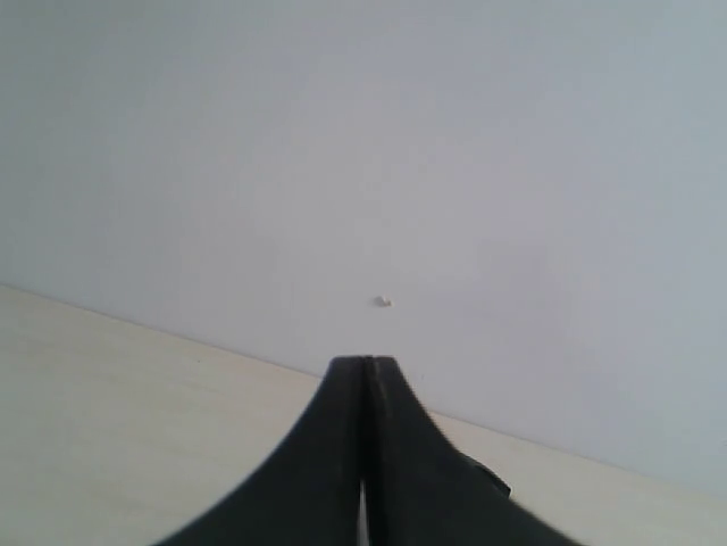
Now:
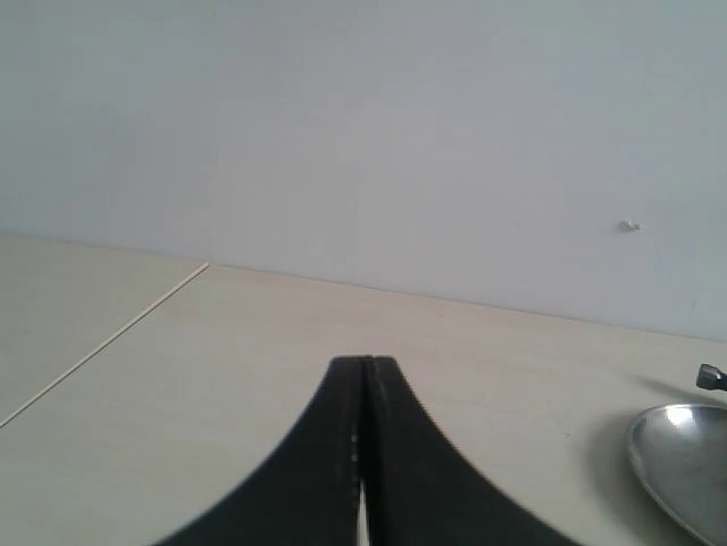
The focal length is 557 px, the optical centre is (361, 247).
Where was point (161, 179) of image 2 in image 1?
out of view
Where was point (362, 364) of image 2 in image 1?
on the gripper
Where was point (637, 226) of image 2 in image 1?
[389, 303]
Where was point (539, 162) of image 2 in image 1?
[318, 229]
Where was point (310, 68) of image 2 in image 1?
[107, 81]
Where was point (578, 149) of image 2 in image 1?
[353, 226]
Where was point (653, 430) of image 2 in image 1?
hidden
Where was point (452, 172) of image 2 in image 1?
[238, 221]
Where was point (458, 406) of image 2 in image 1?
[191, 459]
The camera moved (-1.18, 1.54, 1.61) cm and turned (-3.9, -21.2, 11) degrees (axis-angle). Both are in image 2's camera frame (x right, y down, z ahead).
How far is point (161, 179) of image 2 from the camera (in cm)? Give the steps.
Match in image 1: out of view, so can't triangulate
Depth by eye: about 71.8 cm
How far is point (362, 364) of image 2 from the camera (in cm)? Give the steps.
Match in image 1: it moves with the camera, so can't triangulate
Depth by eye: about 11.1 cm
